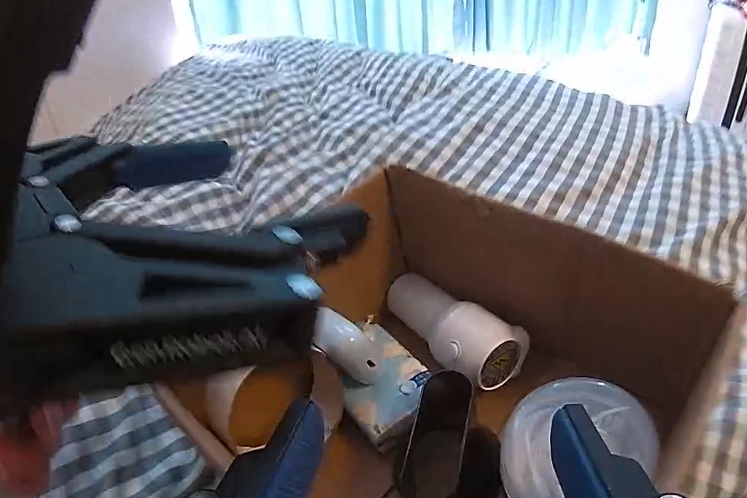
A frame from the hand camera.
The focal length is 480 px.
Do you know how wide the white bottle seen at column 458, row 331 is (m)? Format: JSON
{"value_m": 0.041}
Roughly how far is the tissue pack seen at column 389, row 395 from the open cardboard box seen at column 562, row 254 in the actual scene (m)? Format: JSON
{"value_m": 0.124}
What is the depth value of the tissue pack seen at column 389, row 395 (m)? Format: JSON
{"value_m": 0.268}
